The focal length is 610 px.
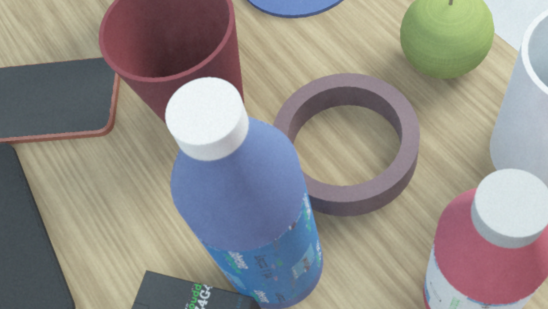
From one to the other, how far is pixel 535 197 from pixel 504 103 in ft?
0.43

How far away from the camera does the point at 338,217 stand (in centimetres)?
40.4

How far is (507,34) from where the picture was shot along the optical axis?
1.17 m

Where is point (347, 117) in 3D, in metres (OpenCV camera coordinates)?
(0.053, -0.027, 0.439)

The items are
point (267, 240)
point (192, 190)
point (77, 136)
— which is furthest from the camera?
point (77, 136)

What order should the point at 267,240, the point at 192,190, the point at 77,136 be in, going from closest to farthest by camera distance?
the point at 192,190
the point at 267,240
the point at 77,136

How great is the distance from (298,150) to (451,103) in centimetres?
11.3

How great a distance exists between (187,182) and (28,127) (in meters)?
0.26

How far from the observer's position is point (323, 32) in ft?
1.57

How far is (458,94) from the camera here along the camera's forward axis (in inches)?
17.10

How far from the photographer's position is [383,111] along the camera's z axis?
0.43m

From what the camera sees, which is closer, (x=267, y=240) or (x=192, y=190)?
(x=192, y=190)

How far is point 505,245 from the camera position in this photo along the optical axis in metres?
0.25

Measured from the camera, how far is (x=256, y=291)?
1.140 feet

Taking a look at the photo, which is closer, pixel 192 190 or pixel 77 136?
pixel 192 190

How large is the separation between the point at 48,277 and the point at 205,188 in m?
0.21

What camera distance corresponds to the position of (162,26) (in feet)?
1.41

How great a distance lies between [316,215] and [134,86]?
0.14 m

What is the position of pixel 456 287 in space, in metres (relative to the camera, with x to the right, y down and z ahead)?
(0.086, 0.062, 0.284)

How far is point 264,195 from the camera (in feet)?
0.86

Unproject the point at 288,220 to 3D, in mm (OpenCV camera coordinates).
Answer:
(7, 31, 281)

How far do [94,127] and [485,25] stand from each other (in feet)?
0.94
